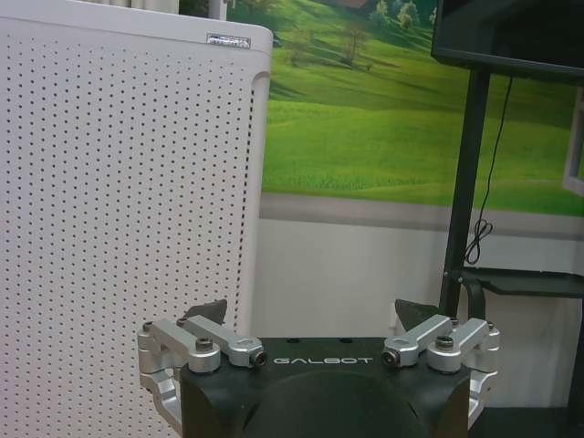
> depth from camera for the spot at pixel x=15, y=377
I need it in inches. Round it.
24 inches.
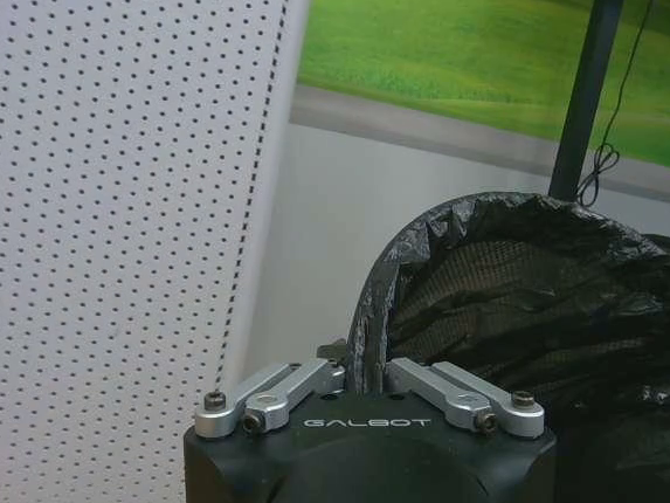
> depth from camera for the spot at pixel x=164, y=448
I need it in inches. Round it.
21 inches.
